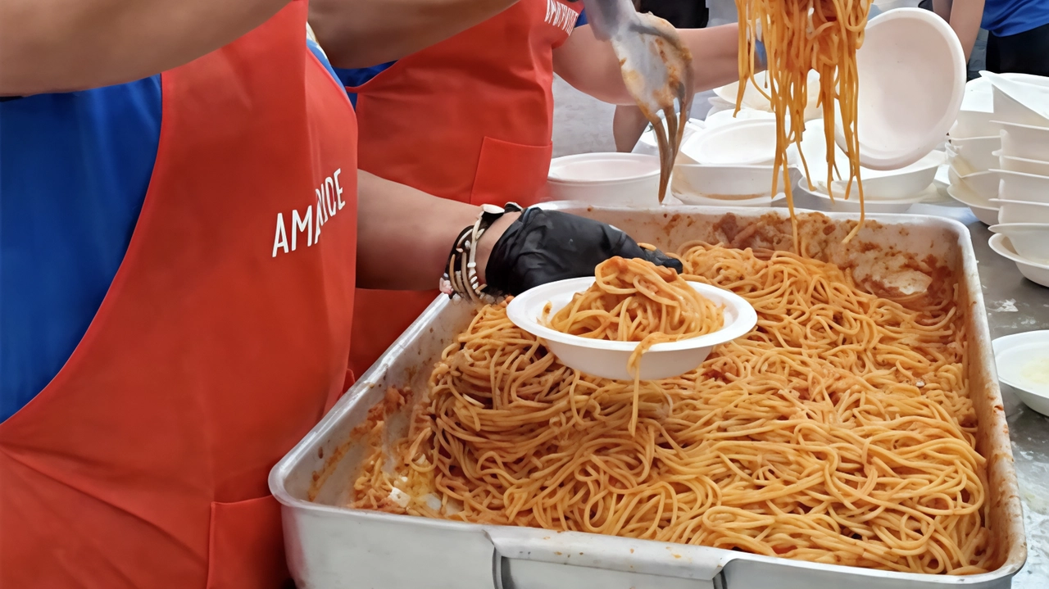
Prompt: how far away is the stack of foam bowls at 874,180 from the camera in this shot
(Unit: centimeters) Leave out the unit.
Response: 109.1

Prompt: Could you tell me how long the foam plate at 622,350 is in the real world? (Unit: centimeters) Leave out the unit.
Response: 16.4

